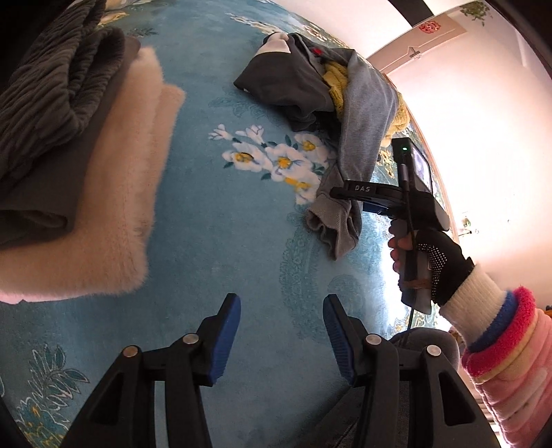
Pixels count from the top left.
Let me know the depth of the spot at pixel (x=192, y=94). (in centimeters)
About 25.0 centimeters from the camera.
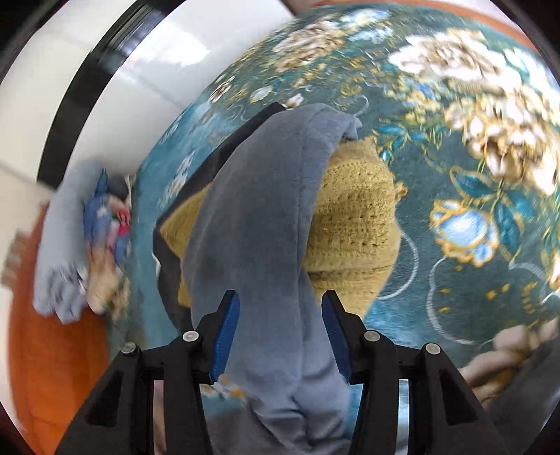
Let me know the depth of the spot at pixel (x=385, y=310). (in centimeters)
About 19.6 centimeters from the camera.
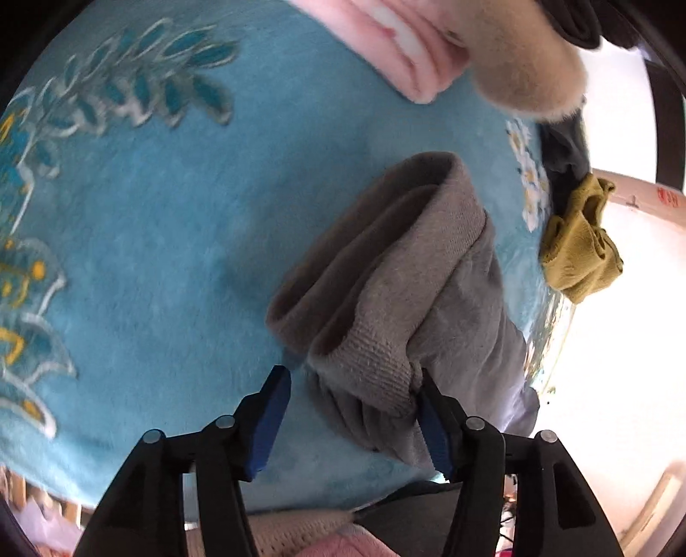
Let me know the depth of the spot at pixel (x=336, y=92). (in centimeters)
About 9.4 centimeters from the camera.
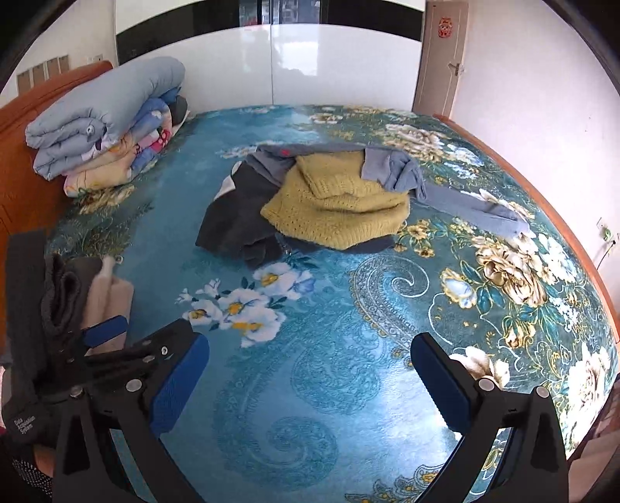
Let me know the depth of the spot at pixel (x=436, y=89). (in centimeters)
About 206.6 centimeters from the camera.
